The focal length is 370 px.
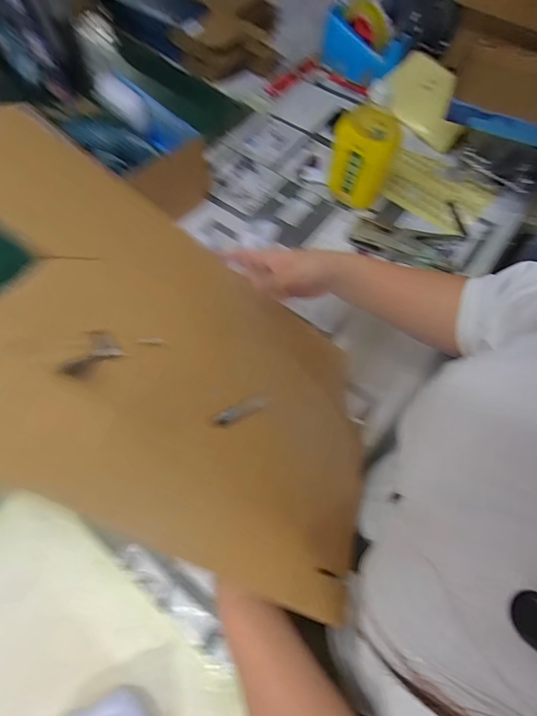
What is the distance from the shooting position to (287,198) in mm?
687

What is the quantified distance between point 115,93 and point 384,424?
2.398 ft

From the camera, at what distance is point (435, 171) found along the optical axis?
2.255ft

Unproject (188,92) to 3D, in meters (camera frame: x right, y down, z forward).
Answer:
(-0.183, -0.624, 0.845)

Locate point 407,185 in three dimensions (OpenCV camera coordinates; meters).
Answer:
(0.269, -0.333, 0.676)

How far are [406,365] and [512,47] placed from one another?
638 millimetres

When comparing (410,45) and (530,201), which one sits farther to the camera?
(410,45)

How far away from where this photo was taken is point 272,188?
70.1cm

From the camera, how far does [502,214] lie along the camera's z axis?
25.17 inches

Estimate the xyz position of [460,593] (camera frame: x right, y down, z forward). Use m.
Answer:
(0.091, 0.109, 0.178)

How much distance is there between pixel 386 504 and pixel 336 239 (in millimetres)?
487

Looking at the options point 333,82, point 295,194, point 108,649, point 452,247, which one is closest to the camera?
point 108,649

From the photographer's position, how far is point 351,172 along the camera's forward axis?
591 mm

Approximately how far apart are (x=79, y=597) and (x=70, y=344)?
0.336 meters

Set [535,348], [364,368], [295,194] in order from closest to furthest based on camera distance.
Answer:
[535,348] → [364,368] → [295,194]

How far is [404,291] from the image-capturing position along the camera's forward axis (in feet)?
1.230

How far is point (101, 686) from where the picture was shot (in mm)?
428

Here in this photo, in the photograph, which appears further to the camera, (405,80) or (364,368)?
(405,80)

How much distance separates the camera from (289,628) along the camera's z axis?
12.45 inches

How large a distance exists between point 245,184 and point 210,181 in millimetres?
68

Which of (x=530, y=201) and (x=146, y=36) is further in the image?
(x=146, y=36)

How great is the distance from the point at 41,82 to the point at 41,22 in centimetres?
10.8

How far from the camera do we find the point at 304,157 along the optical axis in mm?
729
